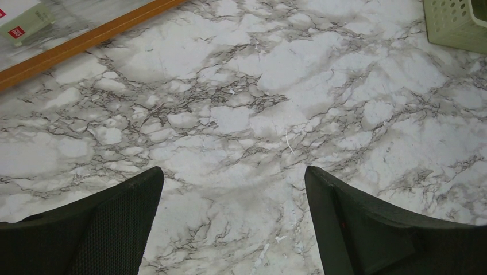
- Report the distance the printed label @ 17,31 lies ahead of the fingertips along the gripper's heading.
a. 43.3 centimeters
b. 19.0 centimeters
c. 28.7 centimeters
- b. 19.0 centimeters
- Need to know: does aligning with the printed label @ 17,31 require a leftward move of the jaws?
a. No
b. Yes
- b. Yes
